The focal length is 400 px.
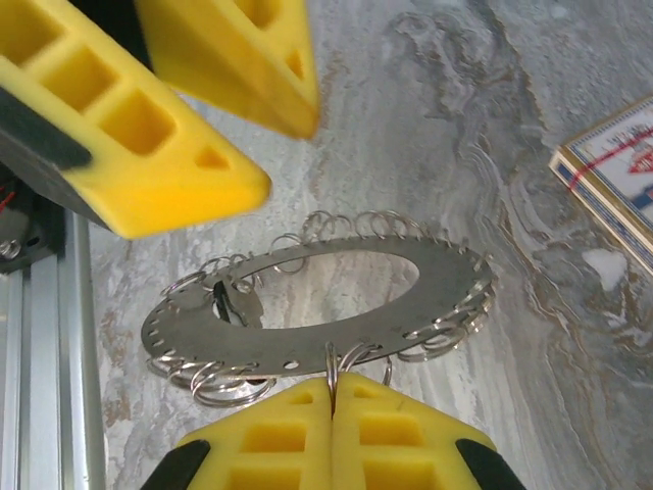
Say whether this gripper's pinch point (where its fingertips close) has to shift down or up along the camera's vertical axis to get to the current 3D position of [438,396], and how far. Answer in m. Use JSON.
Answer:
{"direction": "down", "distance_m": 0.039}

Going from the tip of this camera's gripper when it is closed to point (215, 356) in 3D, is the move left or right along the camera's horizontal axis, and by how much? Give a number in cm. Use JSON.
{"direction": "left", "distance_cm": 3.5}

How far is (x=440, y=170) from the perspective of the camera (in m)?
0.241

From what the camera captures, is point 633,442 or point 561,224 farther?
point 561,224

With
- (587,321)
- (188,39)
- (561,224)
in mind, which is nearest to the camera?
(188,39)

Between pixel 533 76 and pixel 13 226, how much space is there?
0.379 metres

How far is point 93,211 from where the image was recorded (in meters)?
0.080

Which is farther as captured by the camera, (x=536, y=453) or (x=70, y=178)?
(x=536, y=453)

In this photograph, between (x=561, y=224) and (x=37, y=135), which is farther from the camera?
(x=561, y=224)

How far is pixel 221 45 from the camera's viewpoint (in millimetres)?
93

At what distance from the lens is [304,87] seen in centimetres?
9.3

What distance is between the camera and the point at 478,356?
0.198 meters

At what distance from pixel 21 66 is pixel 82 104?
1.1 centimetres

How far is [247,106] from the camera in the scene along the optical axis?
0.358ft

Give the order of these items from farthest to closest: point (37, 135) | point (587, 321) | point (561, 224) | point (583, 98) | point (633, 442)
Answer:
point (583, 98), point (561, 224), point (587, 321), point (633, 442), point (37, 135)

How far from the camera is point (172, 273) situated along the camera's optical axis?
10.23 inches

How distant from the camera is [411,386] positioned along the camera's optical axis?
20.0cm

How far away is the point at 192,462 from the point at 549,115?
0.853 ft

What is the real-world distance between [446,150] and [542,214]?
0.221ft

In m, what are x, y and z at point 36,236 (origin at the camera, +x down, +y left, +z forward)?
(-0.007, 0.215, 0.291)

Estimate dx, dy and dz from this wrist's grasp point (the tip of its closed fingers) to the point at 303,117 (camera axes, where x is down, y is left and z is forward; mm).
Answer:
(-67, 7, 6)

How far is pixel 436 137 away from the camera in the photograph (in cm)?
25.1

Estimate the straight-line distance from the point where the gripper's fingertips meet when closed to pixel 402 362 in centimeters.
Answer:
12.1

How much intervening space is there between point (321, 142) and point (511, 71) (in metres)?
0.131

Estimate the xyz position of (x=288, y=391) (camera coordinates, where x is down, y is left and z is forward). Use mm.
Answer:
(30, 8, 83)

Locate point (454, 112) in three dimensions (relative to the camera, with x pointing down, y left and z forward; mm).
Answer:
(-85, -81, 254)

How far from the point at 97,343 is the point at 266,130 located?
18.2cm
